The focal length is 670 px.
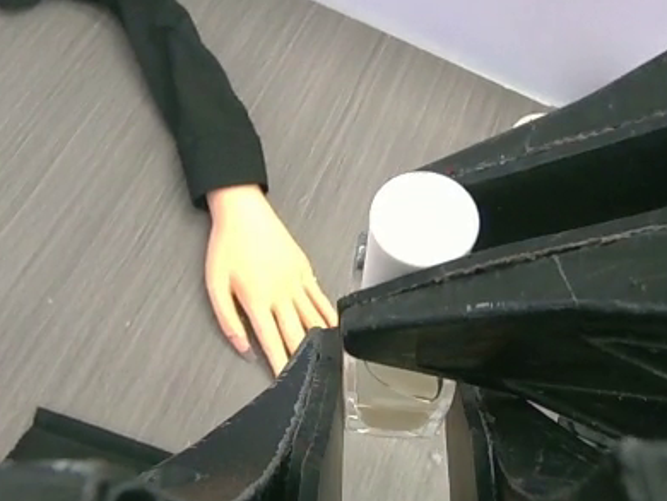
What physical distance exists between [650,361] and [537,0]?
27.11 inches

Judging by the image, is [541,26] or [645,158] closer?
[645,158]

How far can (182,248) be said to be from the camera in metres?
0.605

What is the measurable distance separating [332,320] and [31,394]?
238mm

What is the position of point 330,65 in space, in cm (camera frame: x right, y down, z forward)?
(-0.1, -19.6, 72.2)

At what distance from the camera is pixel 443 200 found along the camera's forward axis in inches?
3.84

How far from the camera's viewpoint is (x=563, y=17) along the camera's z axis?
0.689m

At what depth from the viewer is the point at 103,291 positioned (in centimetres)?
57.9

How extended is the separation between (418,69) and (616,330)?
2.293ft

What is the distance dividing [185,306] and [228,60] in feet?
0.891

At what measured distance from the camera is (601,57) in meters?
0.710

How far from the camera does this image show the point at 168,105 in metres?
0.636

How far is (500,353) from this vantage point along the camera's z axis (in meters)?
0.091

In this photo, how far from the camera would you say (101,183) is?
24.53 inches

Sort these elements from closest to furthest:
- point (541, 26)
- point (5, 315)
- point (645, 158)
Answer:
point (645, 158), point (5, 315), point (541, 26)

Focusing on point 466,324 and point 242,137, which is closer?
point 466,324

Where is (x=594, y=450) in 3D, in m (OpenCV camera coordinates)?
(0.030, 0.023, 0.075)

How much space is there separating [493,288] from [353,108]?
63.5cm

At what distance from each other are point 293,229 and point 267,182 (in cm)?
5.6

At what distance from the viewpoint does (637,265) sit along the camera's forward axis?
0.072 meters

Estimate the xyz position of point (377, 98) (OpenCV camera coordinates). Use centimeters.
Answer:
(4.7, -16.1, 71.2)

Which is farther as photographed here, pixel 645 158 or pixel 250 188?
pixel 250 188

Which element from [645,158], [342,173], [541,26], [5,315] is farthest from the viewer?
[541,26]
